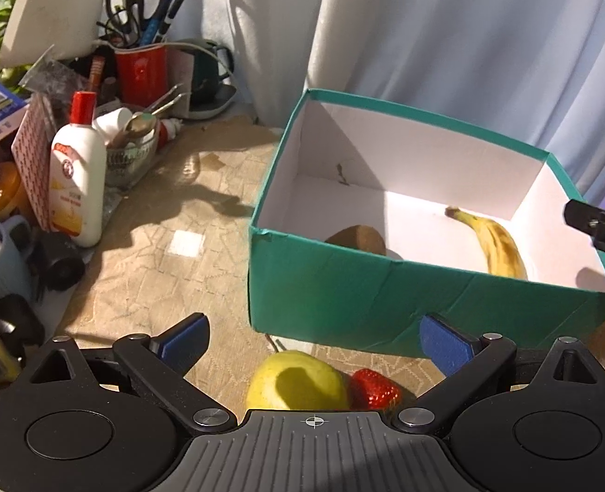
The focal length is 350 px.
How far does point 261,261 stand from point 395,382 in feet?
0.457

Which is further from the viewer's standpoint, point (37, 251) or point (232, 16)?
point (232, 16)

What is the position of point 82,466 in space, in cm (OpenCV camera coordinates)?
(-3.9, 3.9, 4.3)

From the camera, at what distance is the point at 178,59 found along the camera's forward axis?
41.7cm

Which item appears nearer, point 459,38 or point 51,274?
point 51,274

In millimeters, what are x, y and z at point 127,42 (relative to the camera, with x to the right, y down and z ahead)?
(-246, -278, 377)

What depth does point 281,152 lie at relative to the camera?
0.250 metres

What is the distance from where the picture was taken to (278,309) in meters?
0.233

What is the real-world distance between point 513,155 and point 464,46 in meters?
0.220

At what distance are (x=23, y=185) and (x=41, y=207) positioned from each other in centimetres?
3.3

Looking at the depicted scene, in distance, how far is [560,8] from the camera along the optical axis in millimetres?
330

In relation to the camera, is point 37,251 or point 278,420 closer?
point 278,420

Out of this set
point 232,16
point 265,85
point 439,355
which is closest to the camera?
point 439,355

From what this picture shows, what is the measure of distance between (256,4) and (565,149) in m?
0.597

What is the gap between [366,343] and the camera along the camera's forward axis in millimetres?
248

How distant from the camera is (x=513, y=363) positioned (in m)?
0.079

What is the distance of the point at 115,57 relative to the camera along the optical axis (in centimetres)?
35.3

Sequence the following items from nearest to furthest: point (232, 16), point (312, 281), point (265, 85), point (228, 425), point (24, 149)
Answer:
point (228, 425) < point (312, 281) < point (24, 149) < point (232, 16) < point (265, 85)

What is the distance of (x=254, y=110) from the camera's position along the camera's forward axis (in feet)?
1.677

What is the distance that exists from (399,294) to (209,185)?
25.2 centimetres

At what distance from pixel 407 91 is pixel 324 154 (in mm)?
229

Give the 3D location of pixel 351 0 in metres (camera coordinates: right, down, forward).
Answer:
(0.061, -0.317, 0.366)

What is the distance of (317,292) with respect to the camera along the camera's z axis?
0.693 ft
